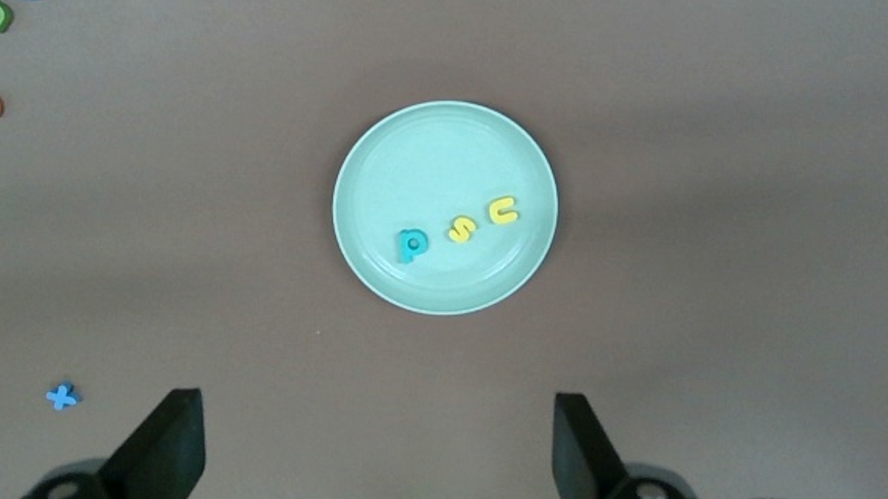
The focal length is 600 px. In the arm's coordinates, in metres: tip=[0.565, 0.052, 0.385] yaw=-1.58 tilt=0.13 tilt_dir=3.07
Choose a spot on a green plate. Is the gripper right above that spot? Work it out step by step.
Green plate: at (436, 158)
Where the gripper would land: (410, 151)
Error right in the image ≈ 0.023 m
Error up in the image ≈ -0.008 m
Image right, in the arm's axes = (cos(yaw), sin(yaw)) = (cos(-1.58), sin(-1.58)) = (-0.009, -1.000)
Image up, in the arm's axes = (-sin(yaw), cos(yaw)) = (1.000, -0.009)
Move = error right × image right + error up × image up = 0.023 × (-0.009, -1.000) + (-0.008) × (1.000, -0.009) = (-0.008, -0.023) m
Target = tip + move = (0.565, 0.052) + (-0.008, -0.023) = (0.557, 0.029) m
Distance to move = √((-0.008)² + (-0.023)²) = 0.024 m
Lined up (within 0.02 m)? 0.024 ≥ 0.02, so no
